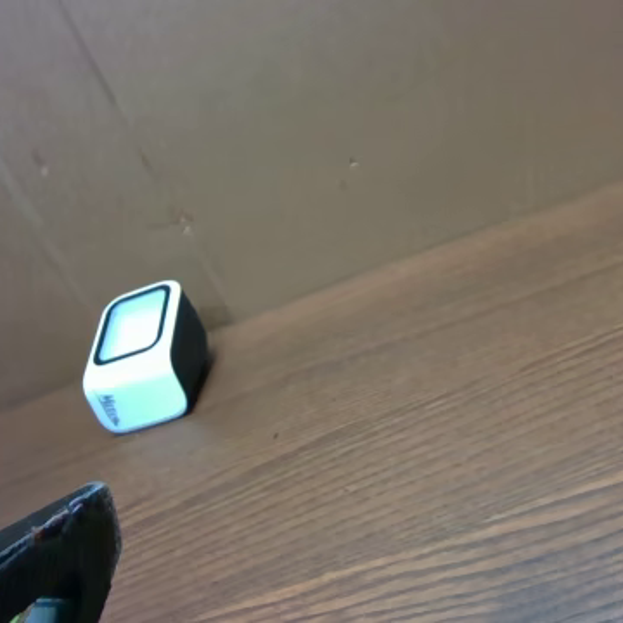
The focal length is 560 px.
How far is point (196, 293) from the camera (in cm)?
64.1
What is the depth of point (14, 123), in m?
0.545
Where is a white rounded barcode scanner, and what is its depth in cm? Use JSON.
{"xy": [146, 371], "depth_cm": 48.9}
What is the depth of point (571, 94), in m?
0.580
